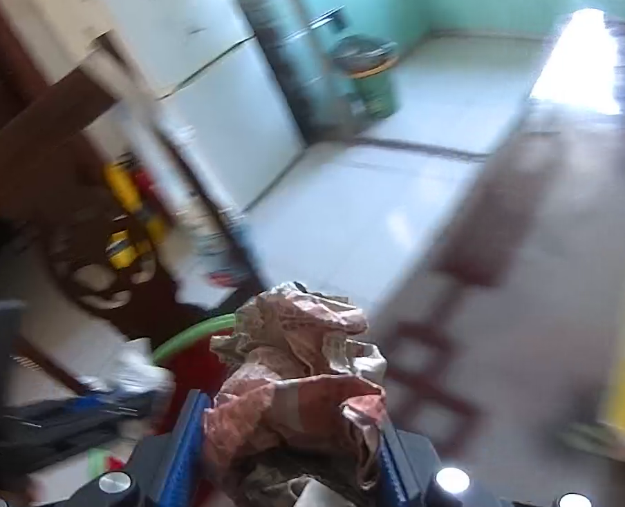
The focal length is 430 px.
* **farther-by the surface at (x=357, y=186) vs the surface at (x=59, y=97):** 1.2 metres
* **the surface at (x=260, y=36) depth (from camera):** 1.7 metres
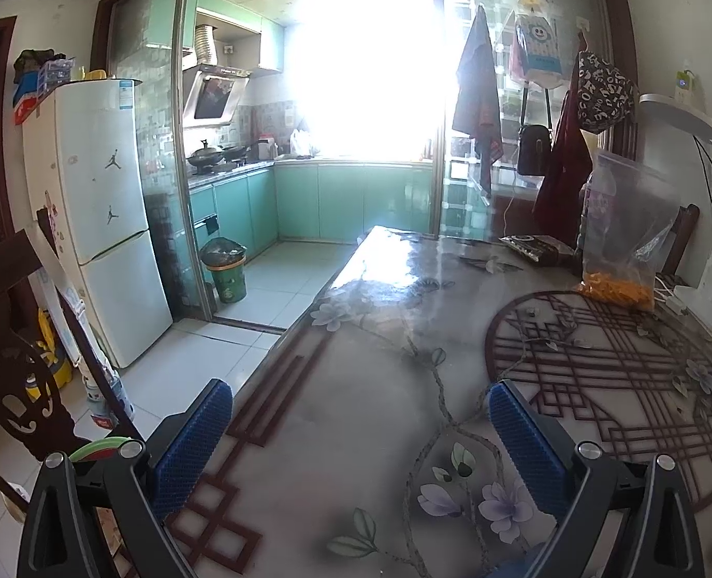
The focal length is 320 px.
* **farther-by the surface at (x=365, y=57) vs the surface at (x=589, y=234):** 2.0 metres
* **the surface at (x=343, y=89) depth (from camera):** 2.6 metres
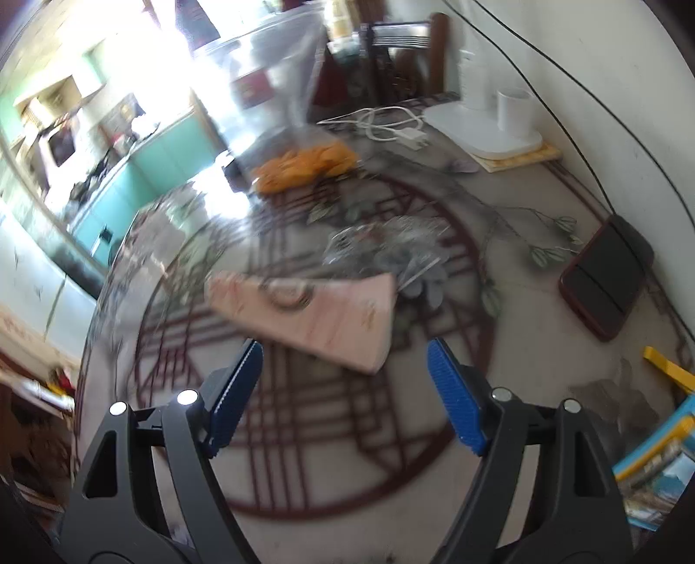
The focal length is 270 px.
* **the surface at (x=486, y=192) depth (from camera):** 0.3 metres
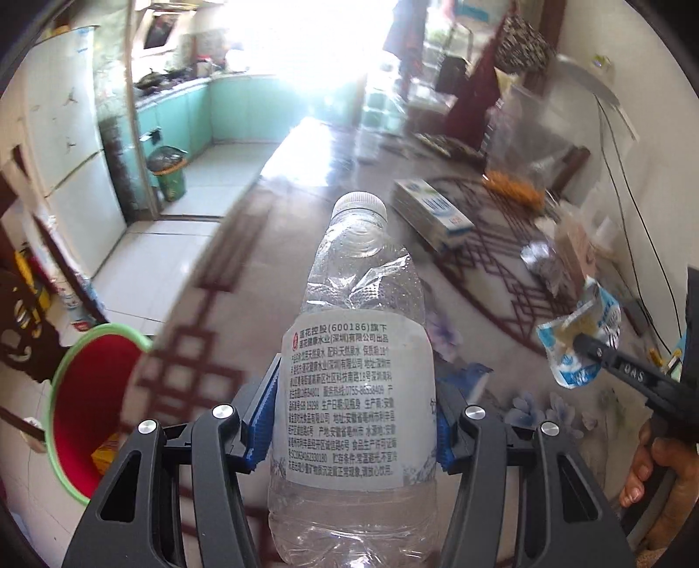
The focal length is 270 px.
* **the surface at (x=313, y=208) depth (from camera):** 0.3 metres
